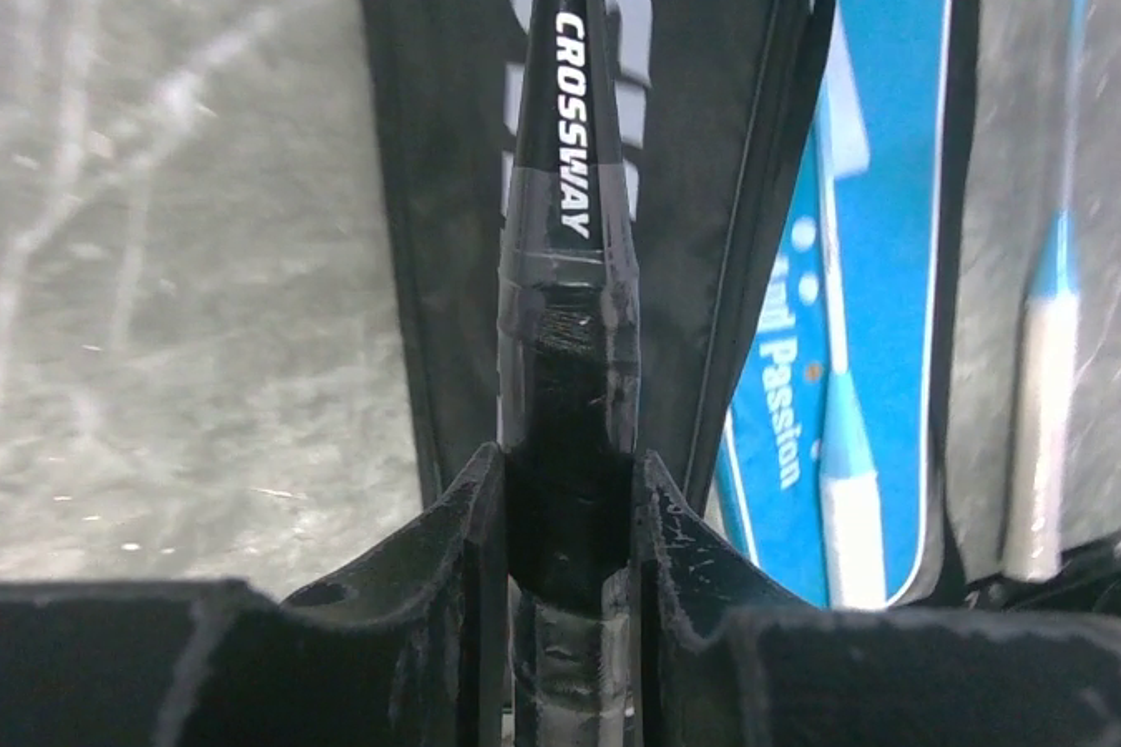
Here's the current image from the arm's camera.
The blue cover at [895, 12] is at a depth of 31.4cm.
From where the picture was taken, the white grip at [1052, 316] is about 37.8cm away.
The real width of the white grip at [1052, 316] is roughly 2.9cm.
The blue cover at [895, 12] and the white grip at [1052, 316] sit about 18.0cm from each other.
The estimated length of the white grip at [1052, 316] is 15.8cm.
